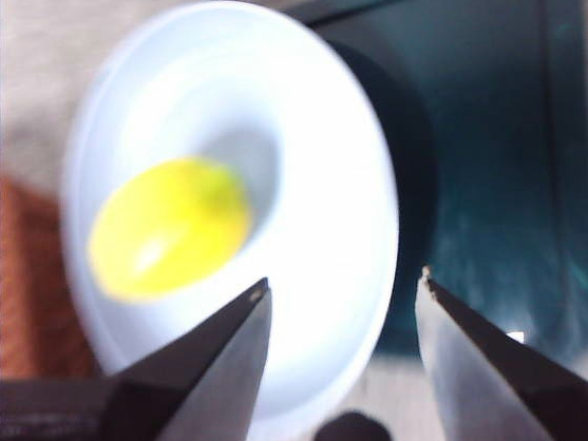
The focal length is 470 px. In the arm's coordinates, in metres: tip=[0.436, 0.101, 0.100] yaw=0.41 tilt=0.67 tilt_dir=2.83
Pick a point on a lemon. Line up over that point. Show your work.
Lemon: pixel (178, 221)
Spot straight below the gripper: (446, 282)
Error right in the image: about -0.092 m
Error up in the image: about 0.022 m
Image right, in the arm's axes = (cos(yaw), sin(yaw)) = (cos(0.41), sin(0.41)) = (0.917, 0.399)
Image up, in the arm's axes = (-sin(yaw), cos(yaw)) = (-0.399, 0.917)
Move = error right * image right + error up * image up = -0.092 * (0.917, 0.399) + 0.022 * (-0.399, 0.917) = (-0.093, -0.017) m
New position = tip + move = (0.436, 0.101) + (-0.093, -0.017) = (0.343, 0.084) m
Length of the move = sqrt((-0.093)^2 + (-0.017)^2) = 0.095 m
Lined up to begin with (within 0.02 m)? 0.095 >= 0.02, so no
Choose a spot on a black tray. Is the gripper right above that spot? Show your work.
Black tray: pixel (461, 43)
Spot straight below the gripper: (446, 282)
Error right in the image: about 0.009 m
Error up in the image: about 0.092 m
Image right, in the arm's axes = (cos(yaw), sin(yaw)) = (cos(0.41), sin(0.41)) = (0.917, 0.399)
Image up, in the arm's axes = (-sin(yaw), cos(yaw)) = (-0.399, 0.917)
Move = error right * image right + error up * image up = 0.009 * (0.917, 0.399) + 0.092 * (-0.399, 0.917) = (-0.028, 0.088) m
New position = tip + move = (0.436, 0.101) + (-0.028, 0.088) = (0.408, 0.189) m
Length of the move = sqrt((-0.028)^2 + 0.088^2) = 0.092 m
Lined up (within 0.02 m)? 0.092 >= 0.02, so no
